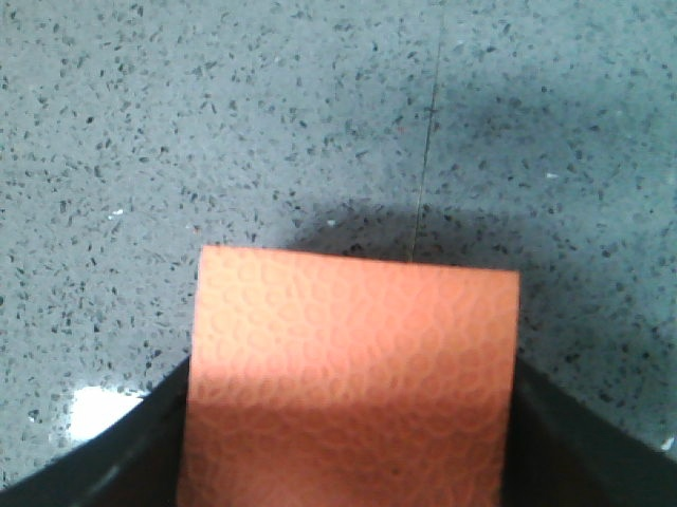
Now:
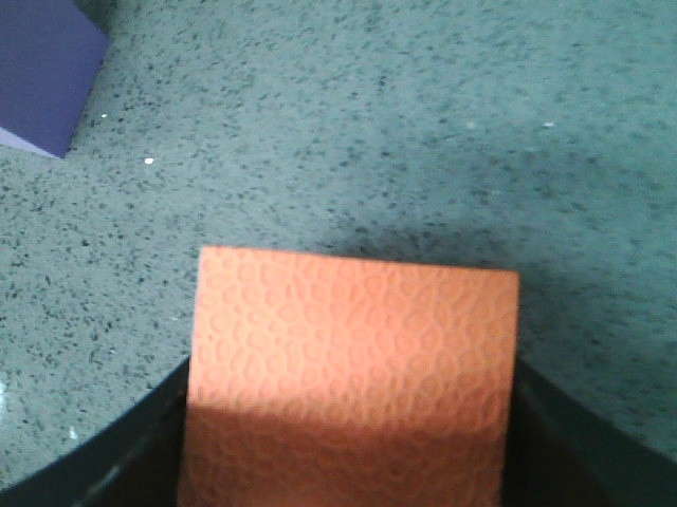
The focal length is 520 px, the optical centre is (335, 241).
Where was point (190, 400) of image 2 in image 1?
moved
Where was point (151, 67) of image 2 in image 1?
out of view
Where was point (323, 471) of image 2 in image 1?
moved
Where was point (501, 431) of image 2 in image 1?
on the gripper
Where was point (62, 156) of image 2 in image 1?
out of view
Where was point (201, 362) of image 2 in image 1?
moved
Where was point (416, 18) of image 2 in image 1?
out of view
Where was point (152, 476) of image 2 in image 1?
on the gripper
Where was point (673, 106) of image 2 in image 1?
out of view
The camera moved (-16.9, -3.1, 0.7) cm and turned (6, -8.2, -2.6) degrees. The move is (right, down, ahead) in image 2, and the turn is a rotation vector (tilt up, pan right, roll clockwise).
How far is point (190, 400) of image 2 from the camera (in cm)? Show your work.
In image 1: it moved, so can't triangulate
Depth by eye ~ 8.6 cm
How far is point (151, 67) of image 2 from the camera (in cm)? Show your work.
In image 1: out of view, so can't triangulate
Depth by eye ~ 22.8 cm
